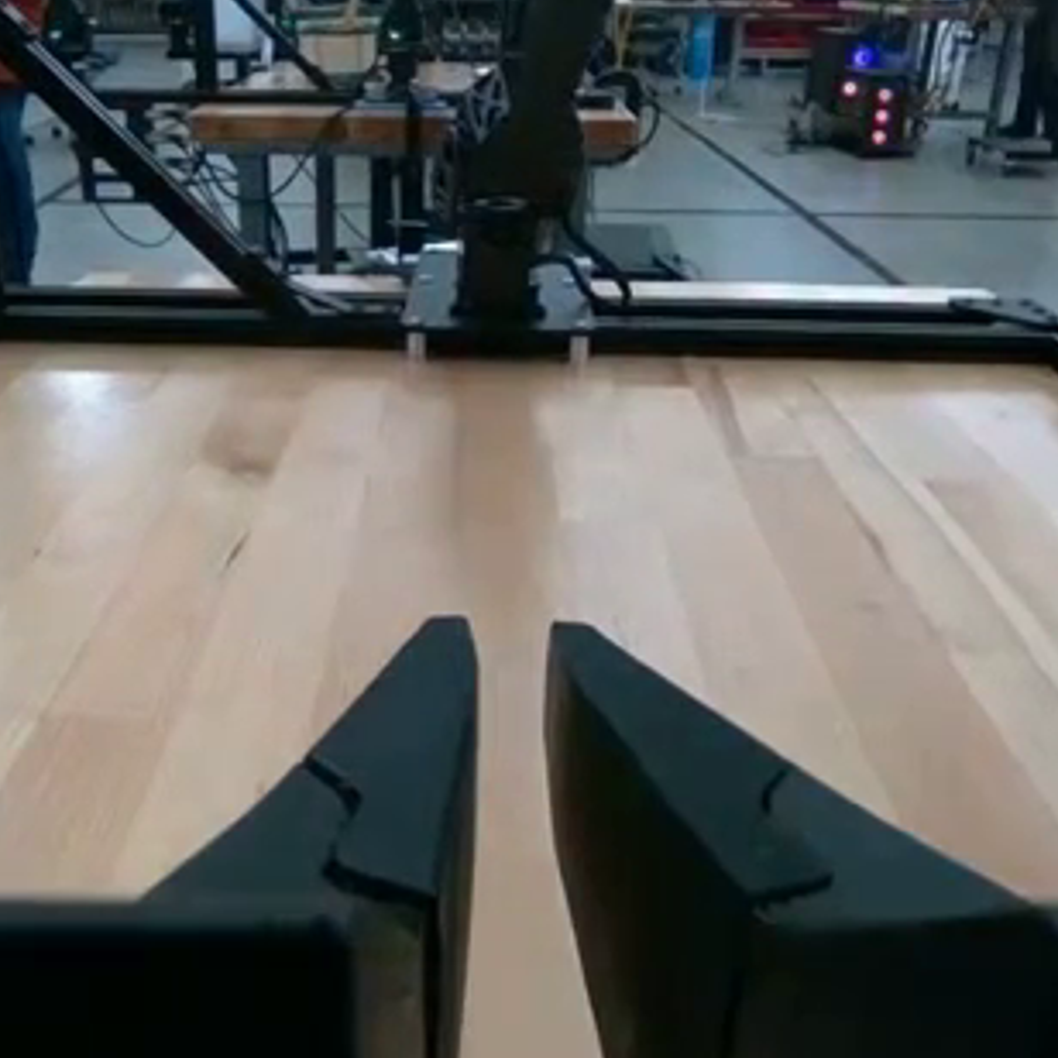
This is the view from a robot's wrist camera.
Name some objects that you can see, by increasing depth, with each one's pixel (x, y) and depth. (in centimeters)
- wooden workbench: [321, 118]; 191.6 cm
- black computer tower: [860, 101]; 556.2 cm

